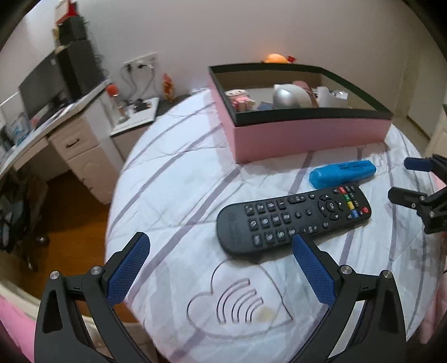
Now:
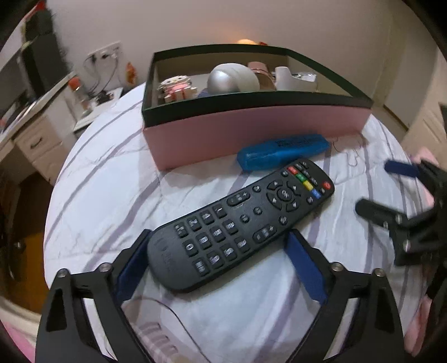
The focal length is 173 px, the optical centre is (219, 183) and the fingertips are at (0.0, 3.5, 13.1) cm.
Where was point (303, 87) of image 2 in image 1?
[339, 103]
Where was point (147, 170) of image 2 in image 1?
[225, 162]
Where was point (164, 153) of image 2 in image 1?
[247, 148]
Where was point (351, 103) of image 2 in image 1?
[376, 116]
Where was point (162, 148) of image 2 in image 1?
[246, 144]
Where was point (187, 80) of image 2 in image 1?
[246, 94]
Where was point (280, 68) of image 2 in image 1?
[320, 88]
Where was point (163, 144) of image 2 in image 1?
[247, 141]
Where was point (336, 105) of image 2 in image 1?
[366, 118]
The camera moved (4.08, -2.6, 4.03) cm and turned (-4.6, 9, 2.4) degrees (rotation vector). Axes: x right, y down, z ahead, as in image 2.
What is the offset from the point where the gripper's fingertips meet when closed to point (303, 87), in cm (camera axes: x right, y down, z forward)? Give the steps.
In image 1: (339, 103)
Lens distortion: too large to triangulate
Depth ≈ 15.8 cm
Right of the camera ≈ 9.7 cm
Down from the camera ≈ -11.1 cm
From the fingertips = (right, down, depth) − fingertips = (9.7, -11.1, 15.8) − (0.0, 3.5, 13.1) = (9.7, -14.6, 2.7) cm
Would the fingertips close on that exact spot? no
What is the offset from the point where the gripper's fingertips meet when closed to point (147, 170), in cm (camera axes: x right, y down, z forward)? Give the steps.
In image 1: (225, 162)
Lens distortion: too large to triangulate
Depth ≈ 14.0 cm
Right of the camera ≈ -6.3 cm
Down from the camera ≈ -1.1 cm
From the fingertips = (right, down, depth) − fingertips = (-6.3, -1.1, 14.0) − (0.0, 3.5, 13.1) = (-6.3, -4.6, 0.9) cm
Would the fingertips close on that exact spot? no
